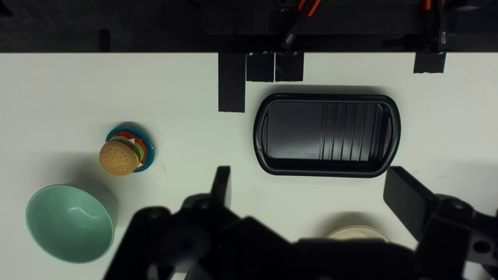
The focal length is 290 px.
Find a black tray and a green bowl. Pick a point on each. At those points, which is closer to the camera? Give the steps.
Black tray: pixel (295, 132), depth ≈ 53.6 cm
Green bowl: pixel (70, 226), depth ≈ 59.5 cm
Comparison: 53.6 < 59.5
Closer to the camera: black tray
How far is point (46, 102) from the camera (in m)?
0.553
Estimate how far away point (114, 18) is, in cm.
125.1
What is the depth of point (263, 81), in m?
0.517
